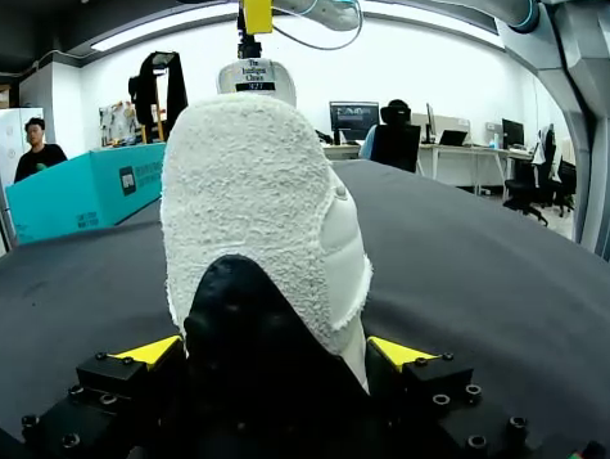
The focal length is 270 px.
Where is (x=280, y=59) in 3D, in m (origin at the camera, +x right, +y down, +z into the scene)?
(-0.240, -2.028, 2.780)

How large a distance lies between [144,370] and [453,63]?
171.58 inches

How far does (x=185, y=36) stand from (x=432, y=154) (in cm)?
340.3

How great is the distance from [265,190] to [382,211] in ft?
1.030

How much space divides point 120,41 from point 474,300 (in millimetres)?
3880

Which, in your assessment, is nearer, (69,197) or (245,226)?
(245,226)

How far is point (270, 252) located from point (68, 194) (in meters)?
0.492

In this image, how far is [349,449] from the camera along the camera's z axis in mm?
63

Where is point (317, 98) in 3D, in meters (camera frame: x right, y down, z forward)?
(0.182, -1.559, 2.972)

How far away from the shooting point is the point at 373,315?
155 millimetres

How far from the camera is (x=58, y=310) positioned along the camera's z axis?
153mm

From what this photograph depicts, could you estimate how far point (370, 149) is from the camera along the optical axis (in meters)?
2.141

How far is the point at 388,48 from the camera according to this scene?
9.263 feet

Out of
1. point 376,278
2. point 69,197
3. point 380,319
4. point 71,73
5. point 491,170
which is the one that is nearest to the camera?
point 380,319

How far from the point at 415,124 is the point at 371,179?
2928 mm

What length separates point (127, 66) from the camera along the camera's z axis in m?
2.514

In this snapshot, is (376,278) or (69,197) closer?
(376,278)

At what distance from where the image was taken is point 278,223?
6.7 cm

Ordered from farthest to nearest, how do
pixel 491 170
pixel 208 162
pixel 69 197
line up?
pixel 491 170 > pixel 69 197 > pixel 208 162

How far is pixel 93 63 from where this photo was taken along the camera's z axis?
2.380 metres

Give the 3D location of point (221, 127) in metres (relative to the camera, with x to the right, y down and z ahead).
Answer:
(-0.021, -0.027, 0.065)

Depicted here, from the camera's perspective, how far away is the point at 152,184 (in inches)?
22.16

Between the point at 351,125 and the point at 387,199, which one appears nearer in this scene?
the point at 387,199
